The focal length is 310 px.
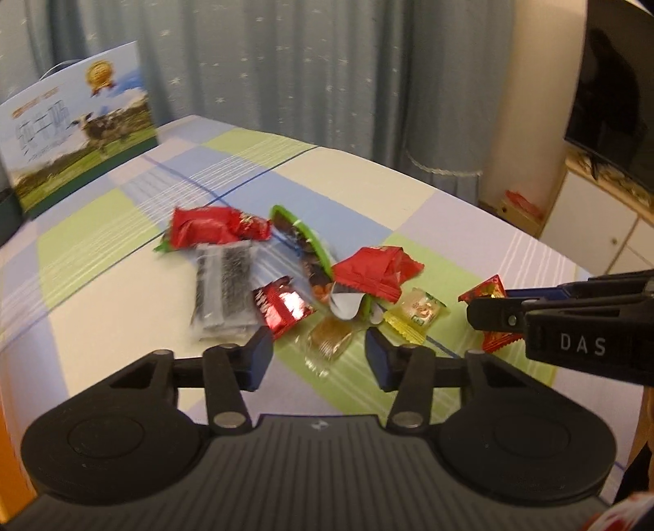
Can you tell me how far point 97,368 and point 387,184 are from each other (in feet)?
1.074

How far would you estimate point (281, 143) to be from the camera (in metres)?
0.414

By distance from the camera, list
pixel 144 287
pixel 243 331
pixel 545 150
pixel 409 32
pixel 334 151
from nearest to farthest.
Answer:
pixel 243 331
pixel 144 287
pixel 334 151
pixel 409 32
pixel 545 150

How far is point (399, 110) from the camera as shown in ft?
3.972

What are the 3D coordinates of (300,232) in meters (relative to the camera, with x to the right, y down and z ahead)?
(-0.013, -0.019, 0.217)

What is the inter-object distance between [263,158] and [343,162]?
0.106 m

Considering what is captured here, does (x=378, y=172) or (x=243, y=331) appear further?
(x=378, y=172)

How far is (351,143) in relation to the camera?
112.4 cm

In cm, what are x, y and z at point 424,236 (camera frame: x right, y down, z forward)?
(9.3, -2.0, 26.1)

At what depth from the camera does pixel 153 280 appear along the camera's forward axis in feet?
0.758

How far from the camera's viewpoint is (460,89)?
3.003 feet

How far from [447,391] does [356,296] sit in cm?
8.2

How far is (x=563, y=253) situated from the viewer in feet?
3.434

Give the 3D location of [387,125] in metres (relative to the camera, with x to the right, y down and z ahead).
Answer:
(0.301, -0.594, 1.247)

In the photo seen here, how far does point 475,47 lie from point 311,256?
1.114 m

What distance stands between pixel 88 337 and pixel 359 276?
21.6cm

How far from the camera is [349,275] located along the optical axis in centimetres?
19.3

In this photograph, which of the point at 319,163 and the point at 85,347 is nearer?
the point at 85,347

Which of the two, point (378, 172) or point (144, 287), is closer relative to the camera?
point (144, 287)

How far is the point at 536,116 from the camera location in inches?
40.20

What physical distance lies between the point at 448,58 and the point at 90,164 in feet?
3.644

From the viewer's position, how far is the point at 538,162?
1135 mm

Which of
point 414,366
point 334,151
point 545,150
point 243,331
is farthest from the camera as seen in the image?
point 545,150
